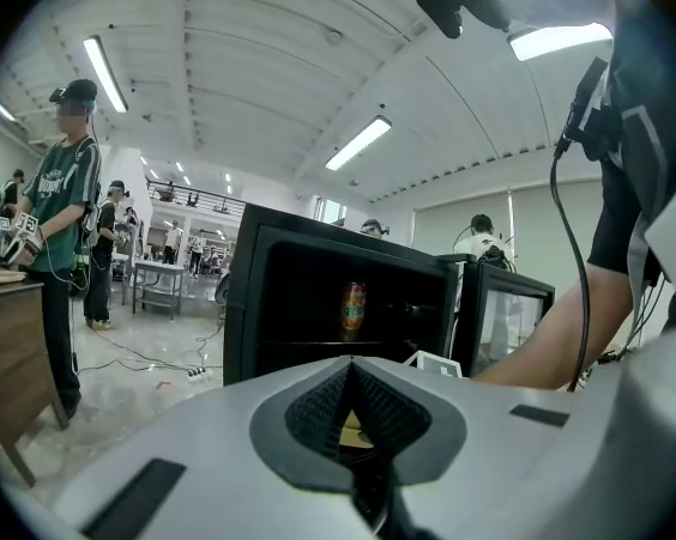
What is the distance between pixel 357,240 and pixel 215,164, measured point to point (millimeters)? The distance is about 3582 millimeters.
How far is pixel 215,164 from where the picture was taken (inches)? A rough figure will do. Maybe 99 inches.
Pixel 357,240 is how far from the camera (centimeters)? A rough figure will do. Roughly 22 centimeters from the viewpoint.
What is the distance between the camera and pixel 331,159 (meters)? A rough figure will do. That's 2.11 meters.
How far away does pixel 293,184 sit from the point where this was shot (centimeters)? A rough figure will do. 310 centimeters or so.
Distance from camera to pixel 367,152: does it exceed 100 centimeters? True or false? True
